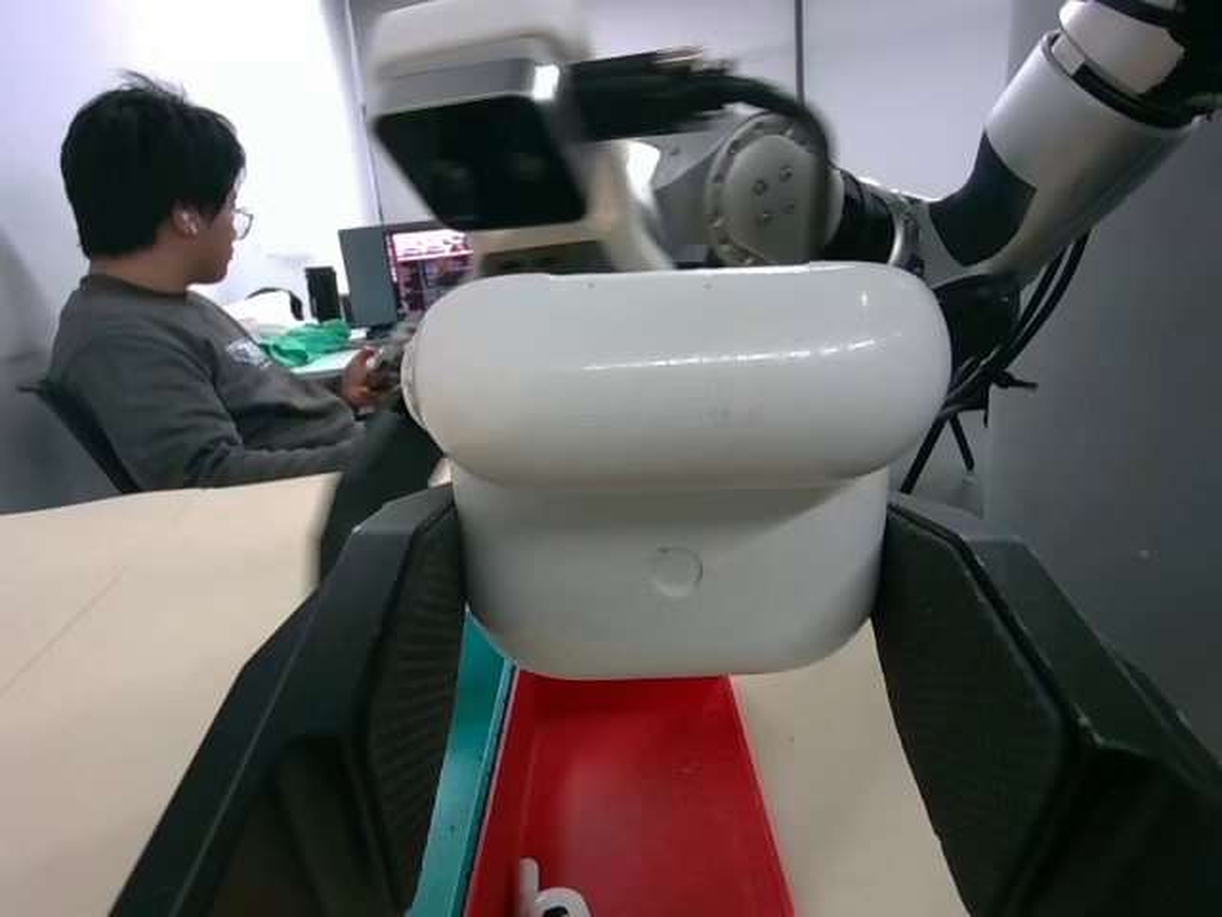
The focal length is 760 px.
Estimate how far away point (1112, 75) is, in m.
0.277
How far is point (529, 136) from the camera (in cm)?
14.7
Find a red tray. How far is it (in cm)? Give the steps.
Location: (625, 788)
Edges: (489, 794), (758, 794)
Apparent size = 758 − 489 = 269 px
Physical size ≈ 9.3 cm
Depth = focal length × physical size ÷ apparent size = 760 × 9.3 ÷ 269 = 26.3 cm
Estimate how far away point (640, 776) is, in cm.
27.3
